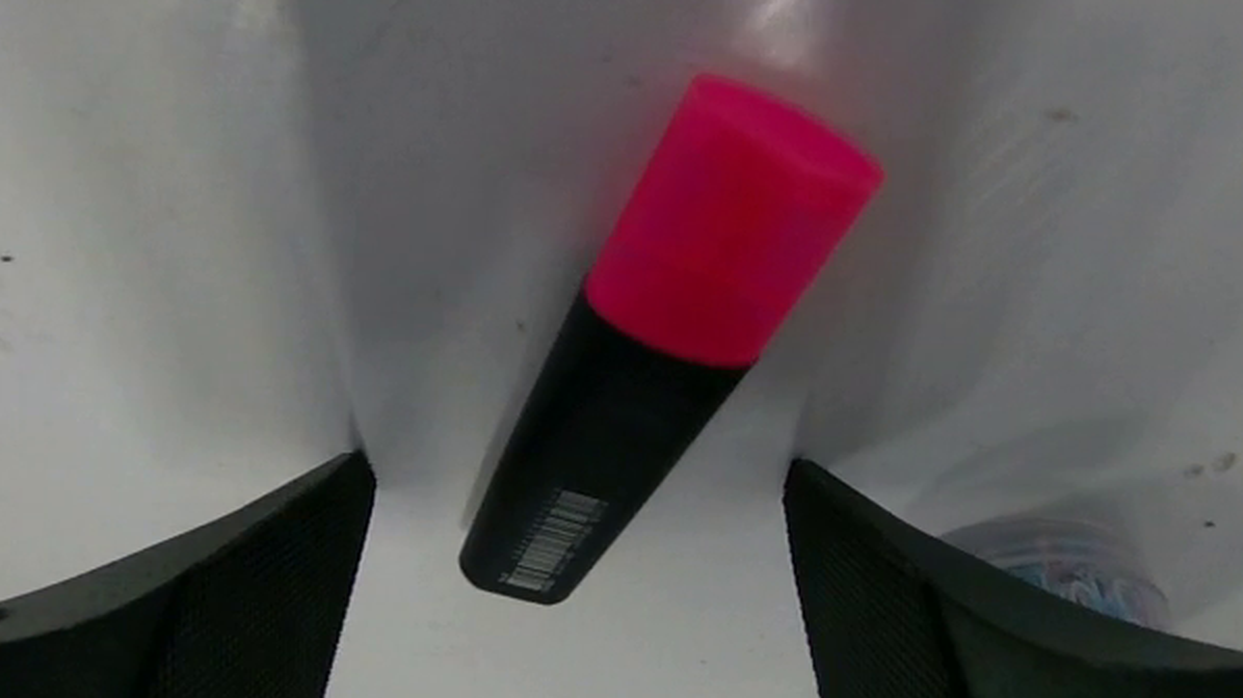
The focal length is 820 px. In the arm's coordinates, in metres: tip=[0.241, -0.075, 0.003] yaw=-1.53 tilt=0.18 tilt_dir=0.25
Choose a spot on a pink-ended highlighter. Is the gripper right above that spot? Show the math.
Pink-ended highlighter: pixel (749, 192)
Where the gripper would land: (574, 471)
Error right in the picture ≈ 0.024 m
Error up in the picture ≈ 0.064 m
Picture right, in the arm's axes = (cos(yaw), sin(yaw)) = (cos(-1.53), sin(-1.53)) = (0.041, -0.999)
Picture up, in the arm's axes = (-sin(yaw), cos(yaw)) = (0.999, 0.041)
Move = error right × picture right + error up × picture up = 0.024 × (0.041, -0.999) + 0.064 × (0.999, 0.041) = (0.065, -0.021) m
New position = tip + move = (0.241, -0.075) + (0.065, -0.021) = (0.306, -0.096) m
Length of the move = √(0.065² + (-0.021)²) = 0.068 m
Lined up (within 0.02 m)? 0.068 ≥ 0.02, so no
